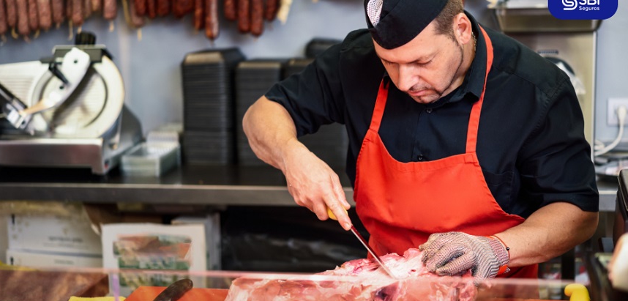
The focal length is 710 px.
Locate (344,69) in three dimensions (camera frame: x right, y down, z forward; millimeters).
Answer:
(96, -254, 2227)

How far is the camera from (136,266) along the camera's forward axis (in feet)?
10.8

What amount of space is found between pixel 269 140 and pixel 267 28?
1937 mm

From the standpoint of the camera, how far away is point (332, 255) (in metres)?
3.40

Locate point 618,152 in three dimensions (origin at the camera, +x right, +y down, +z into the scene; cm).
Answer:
(150, 1, 348)

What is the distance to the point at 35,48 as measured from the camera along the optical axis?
4.16 meters

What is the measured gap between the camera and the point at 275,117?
2219mm

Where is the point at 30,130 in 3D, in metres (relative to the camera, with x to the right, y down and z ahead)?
(-1.37, -0.10, 3.42)

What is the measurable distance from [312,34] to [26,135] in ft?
5.17

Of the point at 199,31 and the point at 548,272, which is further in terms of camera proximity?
the point at 199,31

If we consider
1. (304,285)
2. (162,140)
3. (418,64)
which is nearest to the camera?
(304,285)

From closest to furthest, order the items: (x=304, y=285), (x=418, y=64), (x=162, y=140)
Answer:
(x=304, y=285) → (x=418, y=64) → (x=162, y=140)

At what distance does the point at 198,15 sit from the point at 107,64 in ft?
1.95

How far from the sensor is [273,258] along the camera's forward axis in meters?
3.46

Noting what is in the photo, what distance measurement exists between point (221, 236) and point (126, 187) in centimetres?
54

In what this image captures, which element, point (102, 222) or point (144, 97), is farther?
point (144, 97)

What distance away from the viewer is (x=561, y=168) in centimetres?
190

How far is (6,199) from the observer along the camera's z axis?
3280 mm

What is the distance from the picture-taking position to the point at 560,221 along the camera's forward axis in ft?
6.15

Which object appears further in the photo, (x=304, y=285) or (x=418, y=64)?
(x=418, y=64)

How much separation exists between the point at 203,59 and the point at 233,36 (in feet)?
1.54

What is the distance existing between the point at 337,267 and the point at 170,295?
17.3 inches

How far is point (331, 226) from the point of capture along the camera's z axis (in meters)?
3.47
